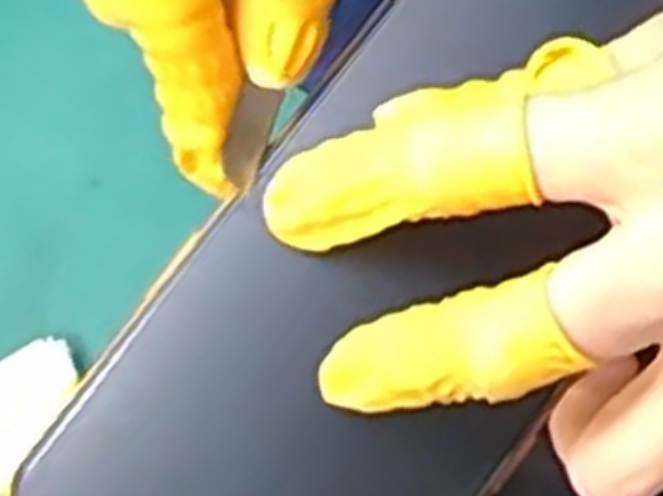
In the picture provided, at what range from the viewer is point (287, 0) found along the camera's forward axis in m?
0.25

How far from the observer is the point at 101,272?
17.92 inches

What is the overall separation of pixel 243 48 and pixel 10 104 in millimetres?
238

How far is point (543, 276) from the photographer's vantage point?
21.6 centimetres

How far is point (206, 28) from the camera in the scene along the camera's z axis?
0.24 metres

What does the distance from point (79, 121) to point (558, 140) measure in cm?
27.8

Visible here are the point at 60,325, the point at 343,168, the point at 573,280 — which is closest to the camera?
the point at 573,280

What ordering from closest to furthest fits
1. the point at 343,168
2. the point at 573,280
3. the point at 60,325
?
the point at 573,280 < the point at 343,168 < the point at 60,325

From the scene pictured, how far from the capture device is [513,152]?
218 millimetres

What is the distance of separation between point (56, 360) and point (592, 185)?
10.68 inches

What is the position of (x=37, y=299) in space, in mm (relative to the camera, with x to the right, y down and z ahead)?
(-100, 17, 456)

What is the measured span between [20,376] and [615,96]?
0.28 metres

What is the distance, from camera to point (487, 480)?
253 mm

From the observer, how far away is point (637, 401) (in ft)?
0.75

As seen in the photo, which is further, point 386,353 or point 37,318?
point 37,318

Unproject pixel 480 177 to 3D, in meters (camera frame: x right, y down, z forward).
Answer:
(0.025, -0.012, 0.222)

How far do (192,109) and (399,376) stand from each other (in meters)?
0.07

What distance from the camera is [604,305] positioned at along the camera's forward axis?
0.21 meters

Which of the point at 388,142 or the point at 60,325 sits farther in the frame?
the point at 60,325

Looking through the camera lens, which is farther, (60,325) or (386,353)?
(60,325)

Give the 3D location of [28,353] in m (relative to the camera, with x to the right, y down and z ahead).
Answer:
(-0.101, 0.035, 0.449)

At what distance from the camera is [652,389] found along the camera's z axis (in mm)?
228

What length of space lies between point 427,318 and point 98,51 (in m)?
0.27
